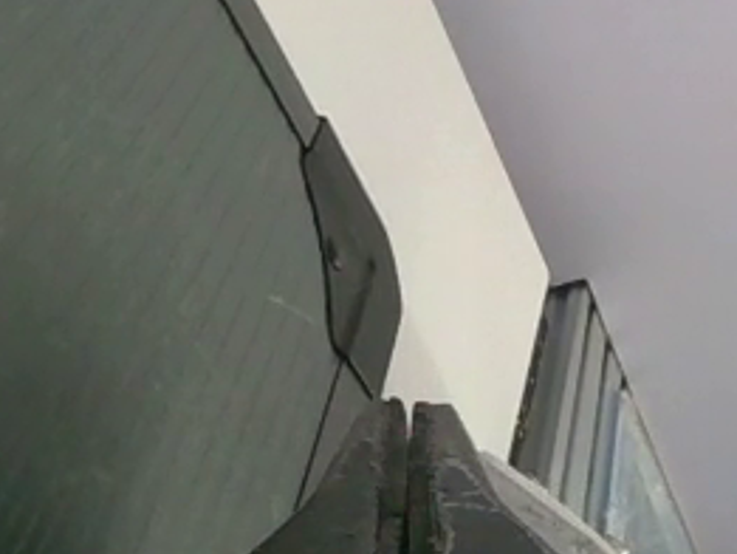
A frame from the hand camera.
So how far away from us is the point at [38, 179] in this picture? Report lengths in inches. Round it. 12 in
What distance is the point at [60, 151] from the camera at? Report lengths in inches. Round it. 12 in
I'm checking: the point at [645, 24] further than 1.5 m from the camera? no
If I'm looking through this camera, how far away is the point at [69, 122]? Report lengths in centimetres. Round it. 31 cm
